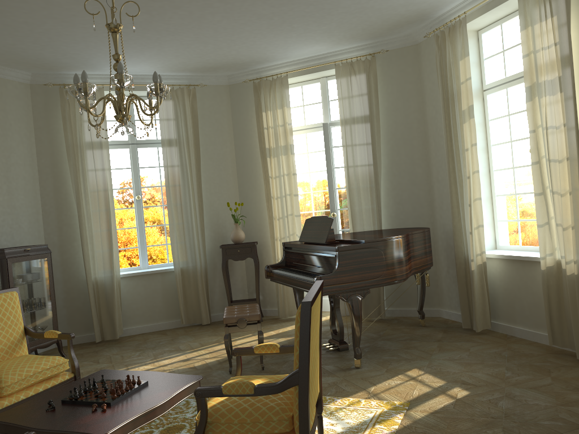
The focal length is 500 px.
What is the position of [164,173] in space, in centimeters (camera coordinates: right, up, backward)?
(-174, 61, -700)

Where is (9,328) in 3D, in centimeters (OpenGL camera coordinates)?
(-224, -89, -401)

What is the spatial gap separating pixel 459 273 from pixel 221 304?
3481 millimetres

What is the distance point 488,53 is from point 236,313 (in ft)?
13.2

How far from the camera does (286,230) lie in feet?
23.2

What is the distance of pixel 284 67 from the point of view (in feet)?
23.2

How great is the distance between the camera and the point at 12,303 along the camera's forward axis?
4088 mm

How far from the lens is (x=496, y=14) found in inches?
209

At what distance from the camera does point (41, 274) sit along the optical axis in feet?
19.4

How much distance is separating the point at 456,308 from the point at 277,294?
2451mm

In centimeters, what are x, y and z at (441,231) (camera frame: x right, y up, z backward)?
(190, -19, -625)

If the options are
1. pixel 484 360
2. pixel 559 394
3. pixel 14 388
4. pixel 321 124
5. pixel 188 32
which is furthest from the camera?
pixel 321 124

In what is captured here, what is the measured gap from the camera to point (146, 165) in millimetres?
7397

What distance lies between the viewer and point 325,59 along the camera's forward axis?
6832 mm

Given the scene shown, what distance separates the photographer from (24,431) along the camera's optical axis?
2.71 m

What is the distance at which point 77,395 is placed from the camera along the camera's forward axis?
3.00 m

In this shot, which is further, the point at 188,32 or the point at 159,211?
the point at 159,211

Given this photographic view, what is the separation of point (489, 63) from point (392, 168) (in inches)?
66.7

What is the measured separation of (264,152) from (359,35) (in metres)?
2.05

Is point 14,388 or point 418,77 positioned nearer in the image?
point 14,388

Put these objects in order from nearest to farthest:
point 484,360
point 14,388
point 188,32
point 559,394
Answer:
point 14,388, point 559,394, point 484,360, point 188,32

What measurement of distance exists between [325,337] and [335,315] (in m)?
0.69

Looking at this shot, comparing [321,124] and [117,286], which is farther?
[321,124]
